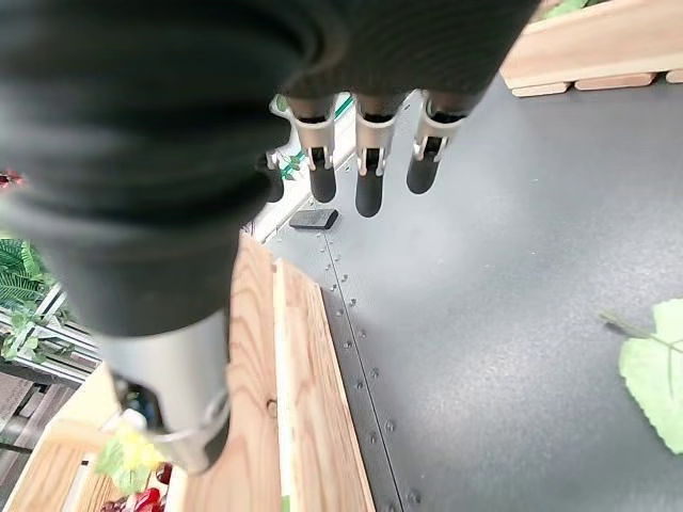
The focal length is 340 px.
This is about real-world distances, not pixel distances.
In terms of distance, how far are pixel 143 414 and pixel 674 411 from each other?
0.210m

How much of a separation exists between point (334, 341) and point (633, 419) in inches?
9.66

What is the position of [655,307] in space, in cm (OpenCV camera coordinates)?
(17.3, 1.8, 17.5)

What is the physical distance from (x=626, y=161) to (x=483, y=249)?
0.359 feet

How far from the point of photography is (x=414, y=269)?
1.102 feet

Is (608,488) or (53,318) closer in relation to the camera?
(608,488)

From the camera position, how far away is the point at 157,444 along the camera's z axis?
0.233 feet

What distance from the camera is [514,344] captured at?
0.722 feet

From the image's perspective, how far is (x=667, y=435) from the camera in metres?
0.144

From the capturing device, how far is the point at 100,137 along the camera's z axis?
0.043 m

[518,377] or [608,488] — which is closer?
[608,488]

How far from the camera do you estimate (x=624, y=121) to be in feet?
0.839

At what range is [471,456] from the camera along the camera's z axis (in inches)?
7.94

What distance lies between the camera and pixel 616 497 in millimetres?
147

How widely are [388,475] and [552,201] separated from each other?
0.782 feet

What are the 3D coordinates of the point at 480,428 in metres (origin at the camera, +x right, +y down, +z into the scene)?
(0.095, 0.095, 0.206)

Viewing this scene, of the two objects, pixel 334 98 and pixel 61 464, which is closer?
pixel 334 98

